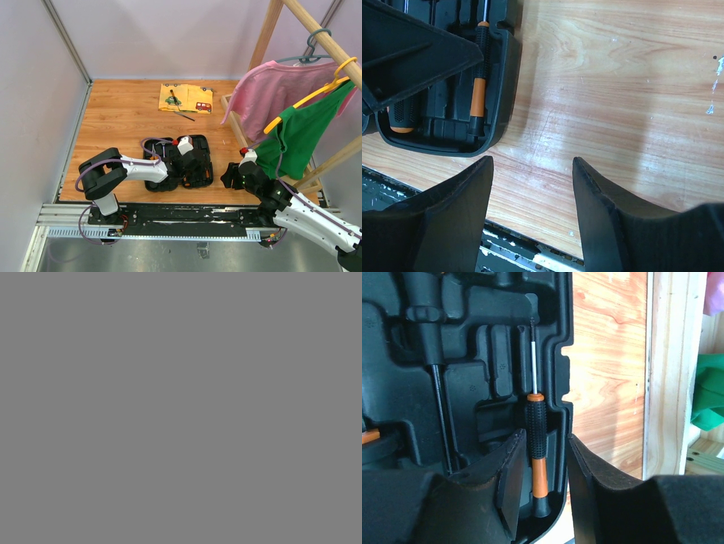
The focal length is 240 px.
What depth does the camera see the spot at (x=635, y=205) at in centimetres? Tell me briefly. Answer: 7.8 centimetres from the camera.
What depth does the camera see the spot at (x=483, y=204) at in centimetres? Tell me briefly. Answer: 12.9 centimetres from the camera.
What depth does the camera see the table at (x=625, y=78) at in centimetres? Tell me briefly. Answer: 18.9 centimetres from the camera.
